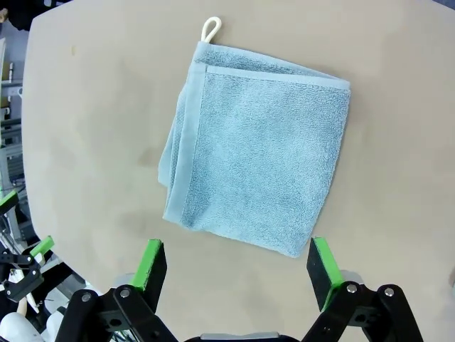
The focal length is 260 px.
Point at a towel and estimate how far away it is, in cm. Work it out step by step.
Pixel: (249, 160)
Opposite edges: (226, 237), (278, 59)
Apparent span = √((278 − 226)² + (237 − 59)²) = 185 px
Actual span ≈ 19.8 cm
Distance from the camera = focal length × actual span ÷ apparent span = 260 × 19.8 ÷ 185 = 27.8 cm
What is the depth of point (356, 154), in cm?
22.7
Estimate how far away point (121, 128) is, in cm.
34.0
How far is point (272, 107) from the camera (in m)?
0.247
